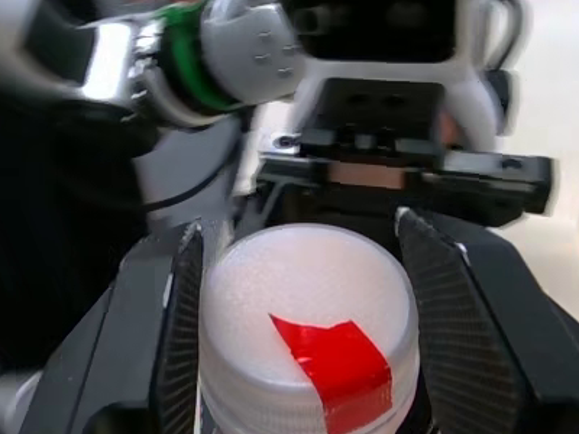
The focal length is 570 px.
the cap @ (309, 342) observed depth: 87 millimetres.
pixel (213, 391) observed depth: 91 millimetres.
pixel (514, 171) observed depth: 148 millimetres.
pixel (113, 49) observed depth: 292 millimetres.
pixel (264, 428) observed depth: 86 millimetres.
